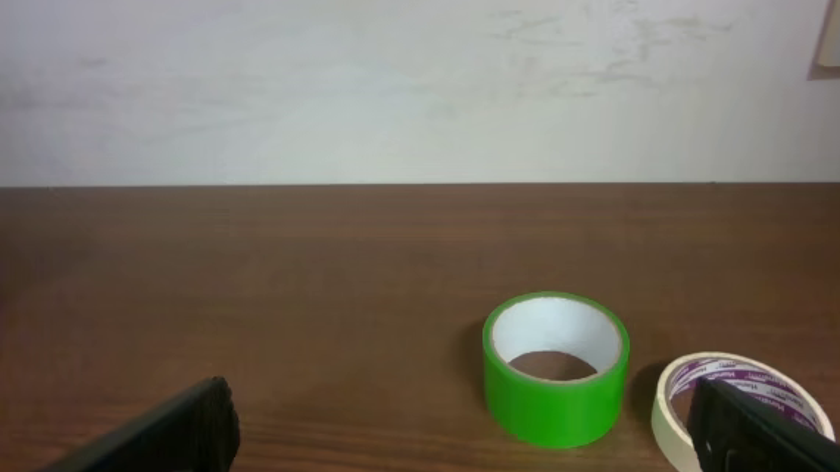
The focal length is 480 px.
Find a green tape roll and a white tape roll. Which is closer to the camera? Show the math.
Green tape roll: at (556, 413), depth ≈ 27.0 cm
White tape roll: at (746, 374), depth ≈ 30.3 cm
Depths: 27.0 < 30.3
Closer to the camera: green tape roll
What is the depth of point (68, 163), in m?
0.68
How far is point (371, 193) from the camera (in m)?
0.63
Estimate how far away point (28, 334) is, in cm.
40.0
